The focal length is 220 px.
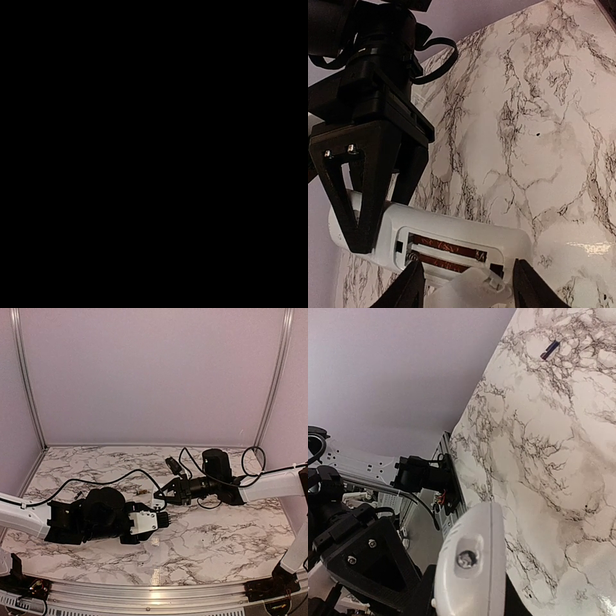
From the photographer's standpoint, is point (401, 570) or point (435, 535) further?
point (435, 535)

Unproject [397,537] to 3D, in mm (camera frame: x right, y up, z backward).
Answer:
(-48, -57, -155)

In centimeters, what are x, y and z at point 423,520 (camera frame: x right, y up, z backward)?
(-12.7, -19.6, -71.6)

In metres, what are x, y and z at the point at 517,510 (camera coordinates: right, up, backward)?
(0.084, -0.074, -0.326)

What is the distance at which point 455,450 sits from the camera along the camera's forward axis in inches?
24.56

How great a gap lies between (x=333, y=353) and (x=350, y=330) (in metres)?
0.087

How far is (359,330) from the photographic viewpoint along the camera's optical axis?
0.505 m

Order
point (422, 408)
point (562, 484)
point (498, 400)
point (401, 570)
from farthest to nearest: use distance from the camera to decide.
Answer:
point (422, 408), point (498, 400), point (562, 484), point (401, 570)

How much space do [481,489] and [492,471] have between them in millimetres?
45

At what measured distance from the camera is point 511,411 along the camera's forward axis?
0.413 m

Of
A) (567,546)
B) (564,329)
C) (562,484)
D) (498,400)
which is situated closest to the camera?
(567,546)

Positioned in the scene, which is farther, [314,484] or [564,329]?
[564,329]

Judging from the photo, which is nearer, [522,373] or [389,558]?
[389,558]

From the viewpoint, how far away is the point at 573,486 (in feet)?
0.795

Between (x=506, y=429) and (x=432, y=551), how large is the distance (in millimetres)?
388

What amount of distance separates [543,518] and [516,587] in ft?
0.354

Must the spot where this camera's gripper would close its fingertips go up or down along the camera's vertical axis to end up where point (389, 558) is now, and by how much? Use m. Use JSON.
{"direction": "down", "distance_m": 0.022}

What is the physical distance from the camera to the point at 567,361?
0.965 ft

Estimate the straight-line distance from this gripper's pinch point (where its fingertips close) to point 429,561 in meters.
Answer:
0.537

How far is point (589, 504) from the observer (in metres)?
0.215

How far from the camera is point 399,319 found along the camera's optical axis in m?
0.516

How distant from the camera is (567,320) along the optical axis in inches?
11.91

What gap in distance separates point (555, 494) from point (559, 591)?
0.402ft

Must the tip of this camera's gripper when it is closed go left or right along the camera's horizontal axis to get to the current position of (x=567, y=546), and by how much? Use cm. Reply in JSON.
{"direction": "right", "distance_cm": 12.2}

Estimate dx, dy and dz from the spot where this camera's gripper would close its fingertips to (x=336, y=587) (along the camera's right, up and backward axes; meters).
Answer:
(-0.114, -0.065, -0.063)

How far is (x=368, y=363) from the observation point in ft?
1.865

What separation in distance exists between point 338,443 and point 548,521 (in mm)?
464
